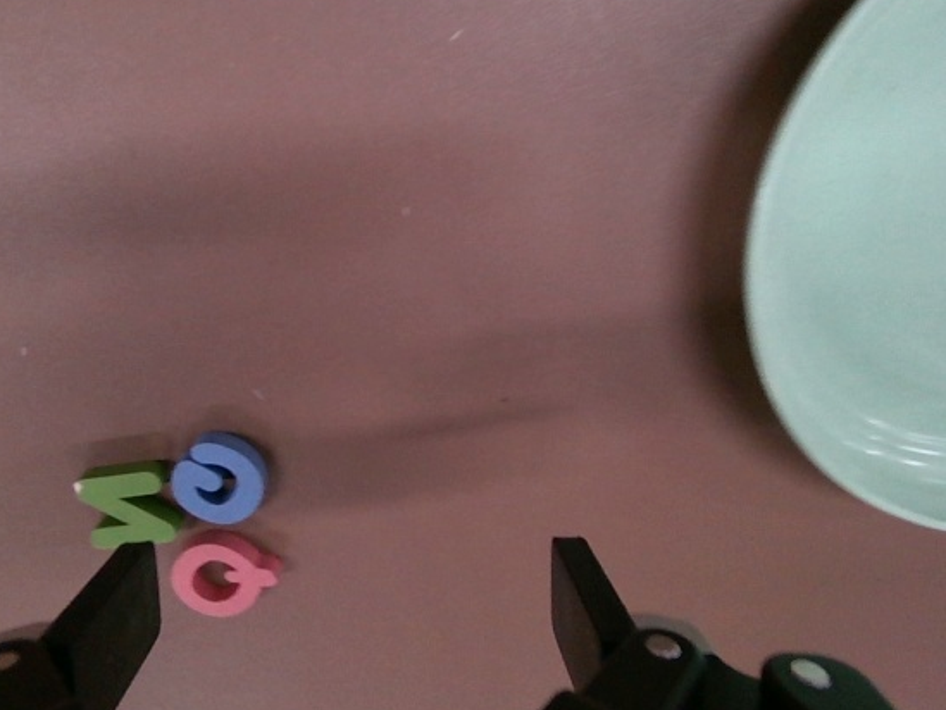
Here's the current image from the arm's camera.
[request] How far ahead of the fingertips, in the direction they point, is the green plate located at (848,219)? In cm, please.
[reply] 4.2
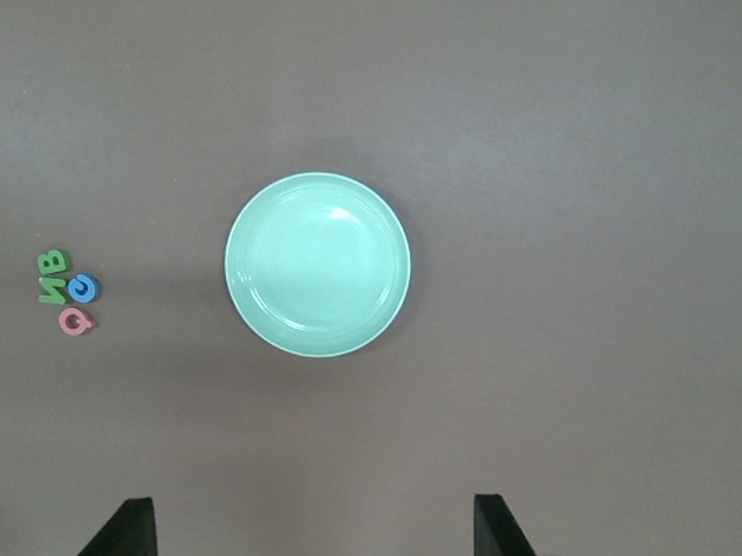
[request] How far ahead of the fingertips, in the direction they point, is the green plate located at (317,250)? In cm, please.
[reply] 44.2
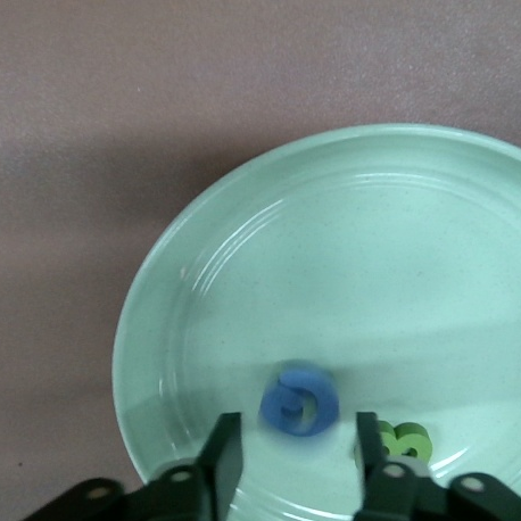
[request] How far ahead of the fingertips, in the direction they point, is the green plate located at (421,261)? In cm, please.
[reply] 1.1
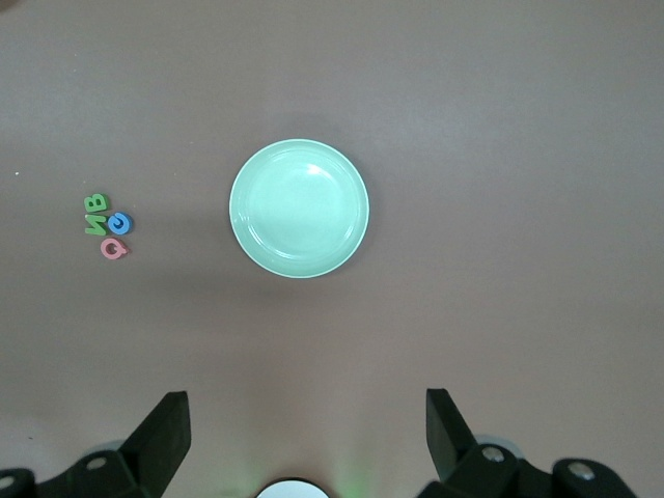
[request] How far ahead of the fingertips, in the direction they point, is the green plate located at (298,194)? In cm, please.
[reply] 43.8
